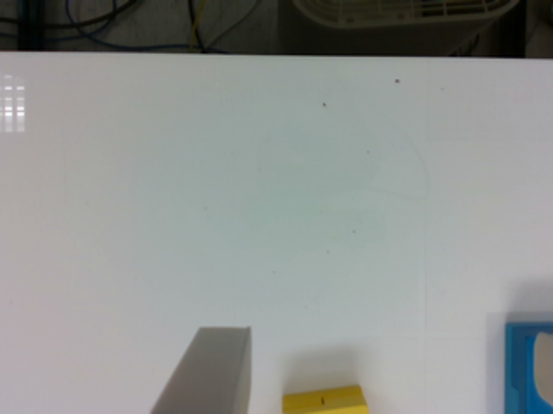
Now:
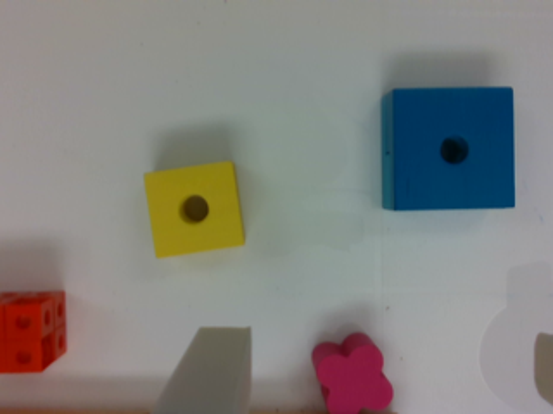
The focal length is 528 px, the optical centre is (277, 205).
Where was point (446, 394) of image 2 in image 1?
out of view
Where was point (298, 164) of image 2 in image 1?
[422, 388]
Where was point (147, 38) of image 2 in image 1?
[279, 270]
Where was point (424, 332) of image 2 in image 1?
out of view
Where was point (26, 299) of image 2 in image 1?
out of view
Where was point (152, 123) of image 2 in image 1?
[282, 349]
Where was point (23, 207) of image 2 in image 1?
out of view
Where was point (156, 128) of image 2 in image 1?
[285, 353]
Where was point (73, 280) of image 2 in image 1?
out of view
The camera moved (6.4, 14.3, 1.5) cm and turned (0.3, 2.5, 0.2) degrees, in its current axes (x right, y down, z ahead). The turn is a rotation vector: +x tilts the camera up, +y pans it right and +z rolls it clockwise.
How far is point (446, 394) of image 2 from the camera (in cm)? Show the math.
Same point in image 1: out of view, so can't triangulate
Depth ~ 33.7 cm
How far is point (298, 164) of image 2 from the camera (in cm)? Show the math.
Same point in image 1: (422, 388)
Lens distortion: small
Corrected for the turn = (422, 388) rotated by (-0.3, -2.5, -0.2) degrees = (398, 389)
Disparity in y = 389 - 164 = 225 px
Pixels from centre = 389 - 205 = 184 px
Depth = (focal length * move down - pixels from centre * move ahead) / disparity = (528 * 14.3 - 184 * 1.5) / 225 = (7550.4 - 276) / 225 = 7274.4 / 225 = 32.3 cm
